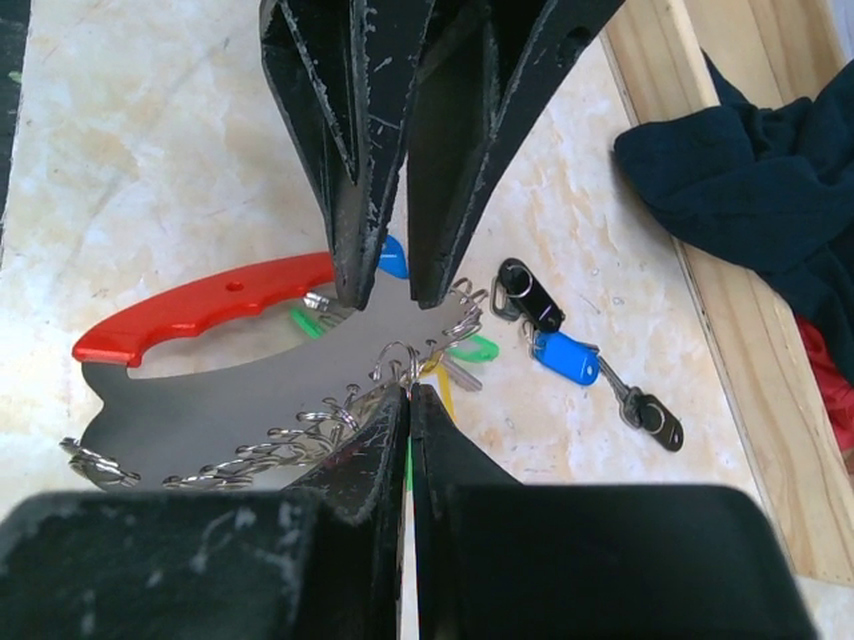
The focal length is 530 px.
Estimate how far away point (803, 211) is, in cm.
29.8
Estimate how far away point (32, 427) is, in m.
0.18
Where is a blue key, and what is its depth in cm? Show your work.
Pixel: (570, 359)
Edge pixels: (558, 372), (575, 340)
Apparent size = √((575 - 558)² + (372 - 340)²) = 36 px
Physical size ≈ 2.2 cm
Distance = focal length · physical size / apparent size = 530 · 2.2 / 36 = 32.4 cm
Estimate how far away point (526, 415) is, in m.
0.28
